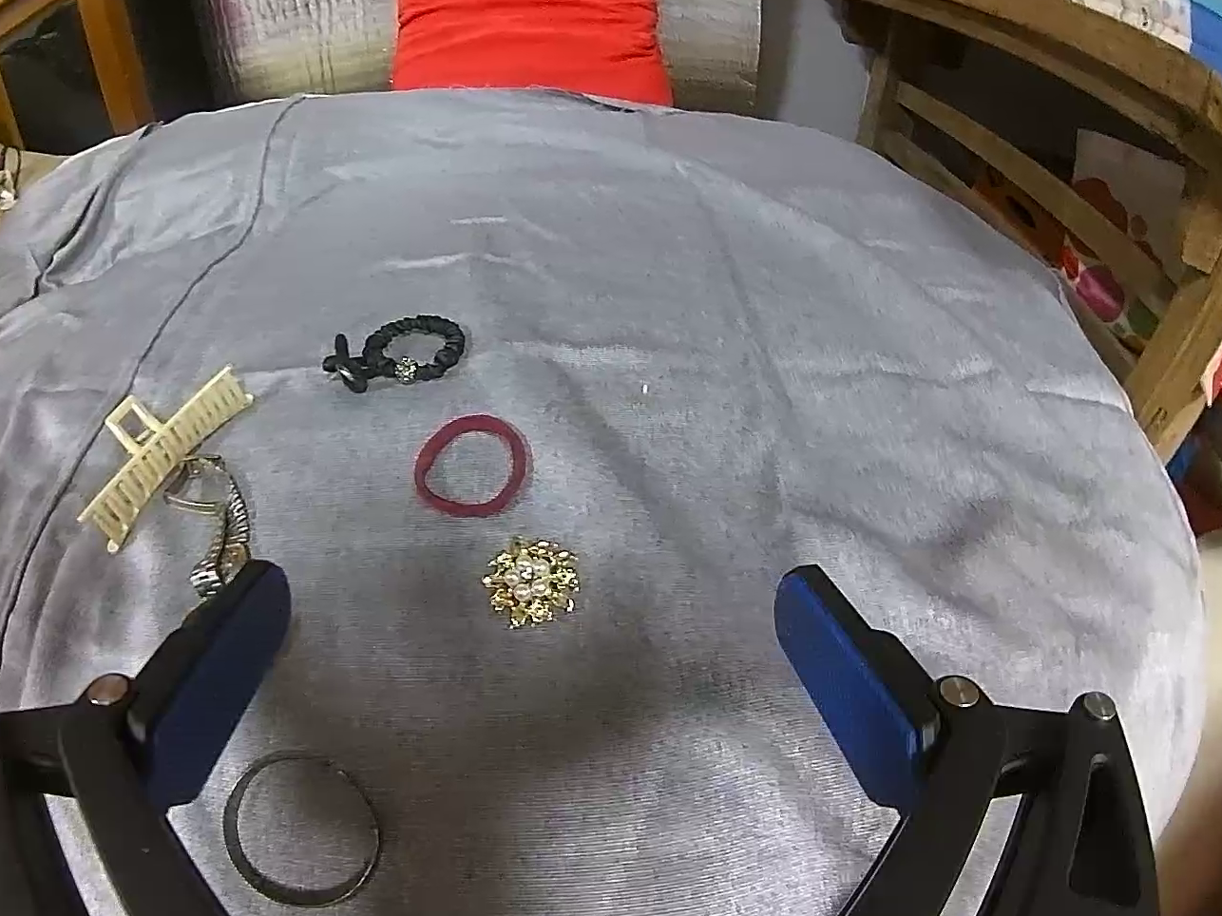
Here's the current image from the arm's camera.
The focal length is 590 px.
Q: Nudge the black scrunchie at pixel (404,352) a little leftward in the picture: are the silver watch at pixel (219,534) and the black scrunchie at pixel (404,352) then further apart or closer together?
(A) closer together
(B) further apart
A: (A) closer together
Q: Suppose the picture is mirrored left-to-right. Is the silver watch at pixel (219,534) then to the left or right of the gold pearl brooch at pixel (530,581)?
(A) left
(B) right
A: (B) right
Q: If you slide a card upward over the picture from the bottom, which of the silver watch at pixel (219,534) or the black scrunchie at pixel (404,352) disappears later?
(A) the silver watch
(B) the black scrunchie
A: (B) the black scrunchie
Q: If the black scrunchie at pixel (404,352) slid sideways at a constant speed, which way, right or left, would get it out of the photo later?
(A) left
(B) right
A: (B) right
